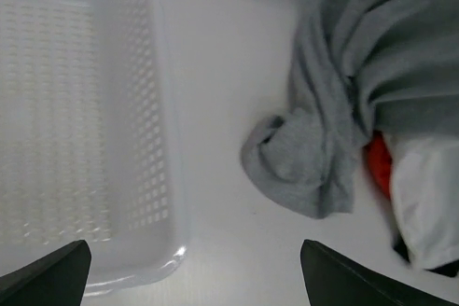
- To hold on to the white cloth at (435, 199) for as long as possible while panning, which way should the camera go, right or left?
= right
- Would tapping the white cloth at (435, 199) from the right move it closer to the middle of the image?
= yes
